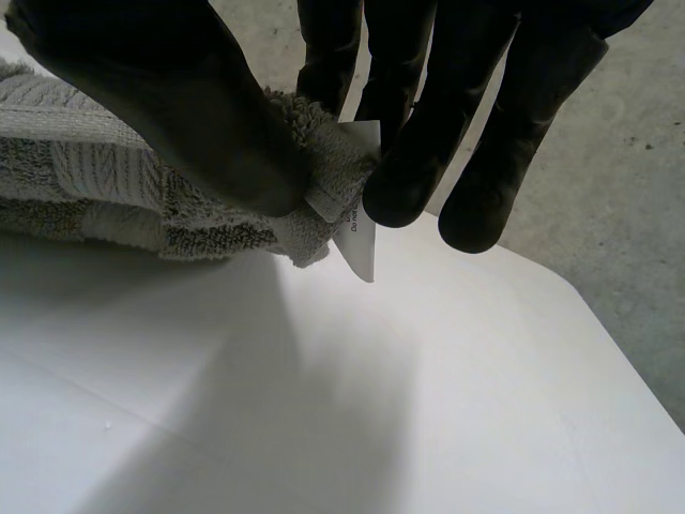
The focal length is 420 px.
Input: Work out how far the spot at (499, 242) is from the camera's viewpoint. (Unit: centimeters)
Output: approximately 65.3 centimeters
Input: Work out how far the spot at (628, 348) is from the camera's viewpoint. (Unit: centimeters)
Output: approximately 66.5 centimeters
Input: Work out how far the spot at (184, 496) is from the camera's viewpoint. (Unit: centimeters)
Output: approximately 14.1 centimeters
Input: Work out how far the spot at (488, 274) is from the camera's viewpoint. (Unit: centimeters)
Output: approximately 49.0 centimeters
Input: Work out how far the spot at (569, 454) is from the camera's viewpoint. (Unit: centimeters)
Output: approximately 24.6 centimeters
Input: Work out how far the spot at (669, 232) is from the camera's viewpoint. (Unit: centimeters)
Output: approximately 59.8 centimeters
